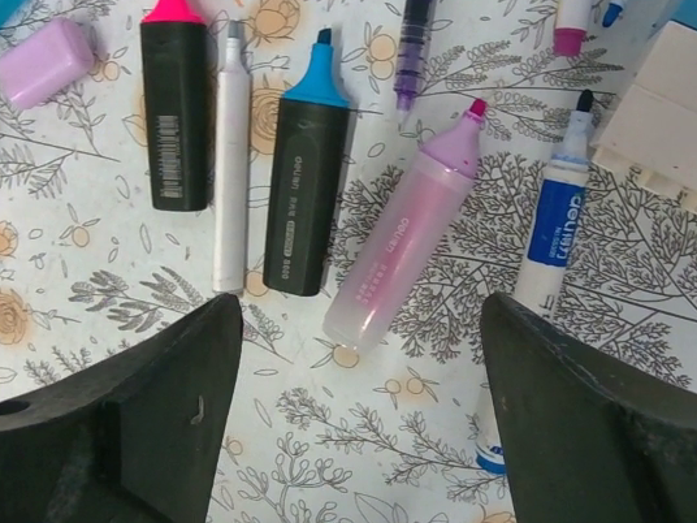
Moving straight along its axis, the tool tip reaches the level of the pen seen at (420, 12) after 0.104m.
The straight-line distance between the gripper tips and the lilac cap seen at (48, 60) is 0.174m.
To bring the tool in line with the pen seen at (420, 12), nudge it right.
